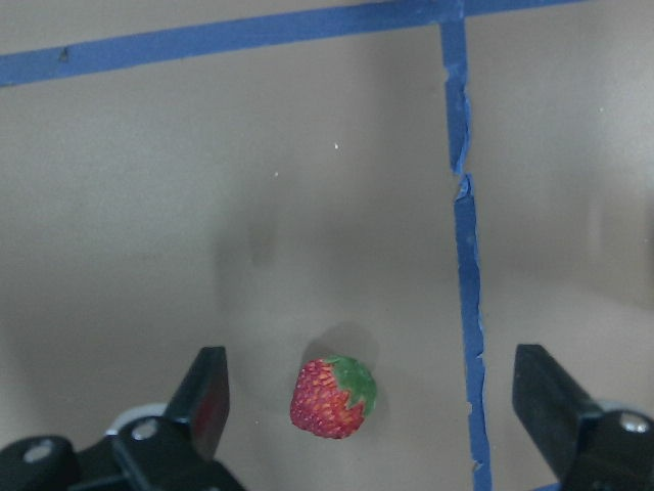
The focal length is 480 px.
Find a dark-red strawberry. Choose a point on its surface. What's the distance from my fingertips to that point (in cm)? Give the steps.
Where the fingertips would meet: pixel (369, 359), depth ≈ 15.9 cm
Dark-red strawberry: pixel (334, 394), depth ≈ 18.4 cm
Ahead = object depth − fingertip depth = 18.4 − 15.9 = 2.5 cm
Right of the fingertips ≈ -1.2 cm
Down from the fingertips ≈ 1.9 cm
Straight-line distance = √(ahead² + right² + down²) = √(2.5² + (-1.2)² + 1.9²) = 3.4 cm
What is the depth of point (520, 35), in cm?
18.5
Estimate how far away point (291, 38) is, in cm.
17.2
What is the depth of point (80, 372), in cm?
19.0
